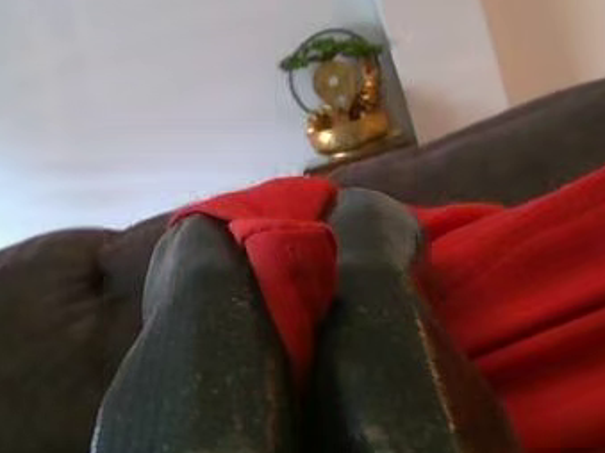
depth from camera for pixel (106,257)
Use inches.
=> 25.1
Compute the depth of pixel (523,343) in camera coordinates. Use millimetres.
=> 88
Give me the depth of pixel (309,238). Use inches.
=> 2.8
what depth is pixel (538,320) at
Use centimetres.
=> 9.0
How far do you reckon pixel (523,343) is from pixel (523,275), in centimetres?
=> 0.9
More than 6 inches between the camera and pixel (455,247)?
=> no
